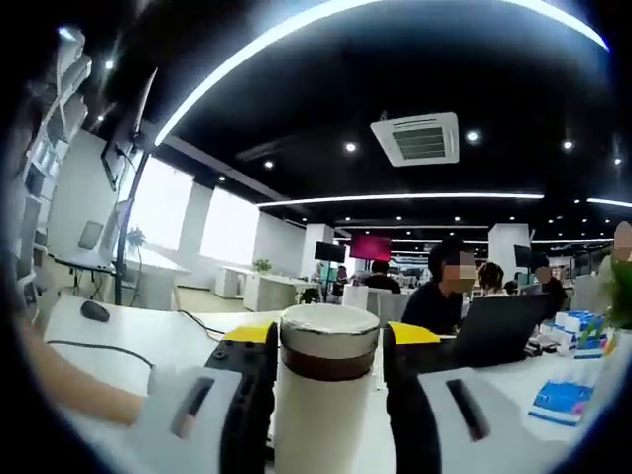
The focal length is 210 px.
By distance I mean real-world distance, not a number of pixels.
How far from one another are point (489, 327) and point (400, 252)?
5.82 m

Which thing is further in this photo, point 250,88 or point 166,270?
point 250,88

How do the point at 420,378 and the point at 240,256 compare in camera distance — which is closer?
the point at 420,378

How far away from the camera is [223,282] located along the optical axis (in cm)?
416.2

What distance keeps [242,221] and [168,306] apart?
3784mm

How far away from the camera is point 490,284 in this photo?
1309mm

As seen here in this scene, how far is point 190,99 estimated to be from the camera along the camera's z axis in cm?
174.9

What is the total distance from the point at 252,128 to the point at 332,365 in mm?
3479

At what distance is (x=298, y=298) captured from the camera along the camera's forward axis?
4242mm

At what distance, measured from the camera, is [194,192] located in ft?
14.23

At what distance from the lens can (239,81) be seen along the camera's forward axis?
1.94 metres

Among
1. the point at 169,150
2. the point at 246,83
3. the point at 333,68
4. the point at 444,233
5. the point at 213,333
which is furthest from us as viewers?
the point at 444,233

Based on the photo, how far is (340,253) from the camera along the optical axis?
4.16 metres

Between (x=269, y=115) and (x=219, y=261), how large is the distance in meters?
3.69

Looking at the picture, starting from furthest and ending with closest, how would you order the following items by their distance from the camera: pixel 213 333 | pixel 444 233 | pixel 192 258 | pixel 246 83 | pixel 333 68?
pixel 444 233 > pixel 192 258 > pixel 246 83 > pixel 333 68 > pixel 213 333

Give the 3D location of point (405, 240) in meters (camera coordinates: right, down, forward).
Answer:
(2.651, 0.116, 5.837)

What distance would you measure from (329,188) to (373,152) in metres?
1.73

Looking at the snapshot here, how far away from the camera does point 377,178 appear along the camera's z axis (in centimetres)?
378.5

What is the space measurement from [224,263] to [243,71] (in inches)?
171.72

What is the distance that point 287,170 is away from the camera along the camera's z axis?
4109 millimetres

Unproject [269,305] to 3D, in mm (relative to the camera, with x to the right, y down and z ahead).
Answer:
(-912, 1338, 3843)

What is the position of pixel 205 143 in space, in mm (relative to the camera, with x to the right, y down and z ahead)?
(-2145, -1767, 3325)

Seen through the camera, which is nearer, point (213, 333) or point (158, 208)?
point (213, 333)
